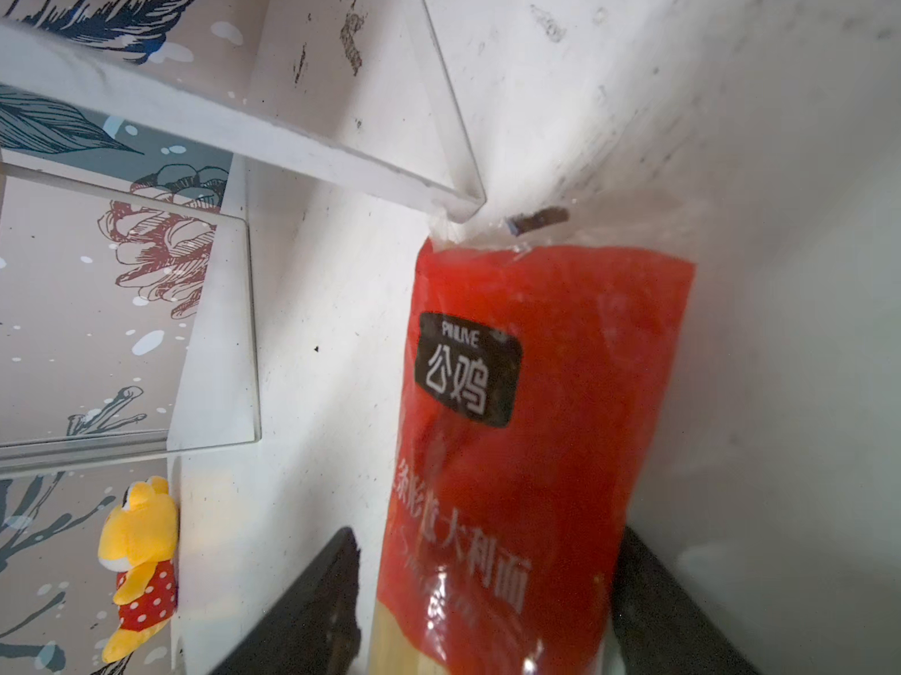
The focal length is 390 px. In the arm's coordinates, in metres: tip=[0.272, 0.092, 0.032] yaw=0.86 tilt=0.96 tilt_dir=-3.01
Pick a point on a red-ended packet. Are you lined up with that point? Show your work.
Red-ended packet: pixel (543, 323)
Going straight down, the gripper lands at: (482, 545)
Gap right in the picture ≈ 0.021 m
Gap up in the picture ≈ 0.050 m
Picture right, in the arm's axes = (cos(yaw), sin(yaw)) = (cos(0.86), sin(0.86)) = (0.652, 0.758)
Picture up, in the arm's axes = (-sin(yaw), cos(yaw)) = (-0.758, 0.652)
Move = gap right × picture right + gap up × picture up = 0.021 × (0.652, 0.758) + 0.050 × (-0.758, 0.652) = (-0.024, 0.049) m
Target = tip + move = (0.272, 0.092) + (-0.024, 0.049) = (0.248, 0.141) m
Distance to move = √((-0.024)² + 0.049²) = 0.055 m
Lined up (within 0.02 m)? 0.055 ≥ 0.02, so no
